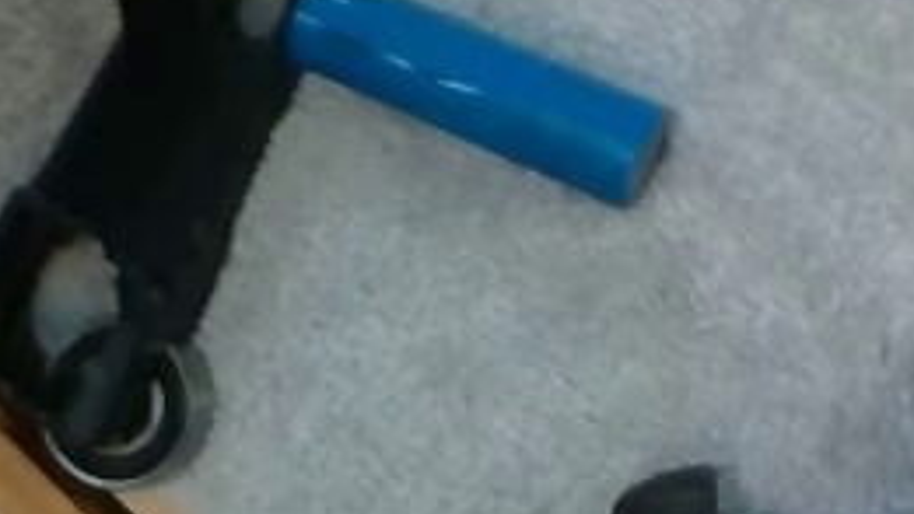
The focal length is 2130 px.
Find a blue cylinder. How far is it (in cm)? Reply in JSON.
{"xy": [467, 82], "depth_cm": 35.1}
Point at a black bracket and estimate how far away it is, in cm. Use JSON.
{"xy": [145, 211], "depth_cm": 37.5}
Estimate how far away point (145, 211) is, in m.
0.375
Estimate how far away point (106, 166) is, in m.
0.377
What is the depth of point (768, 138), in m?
0.349
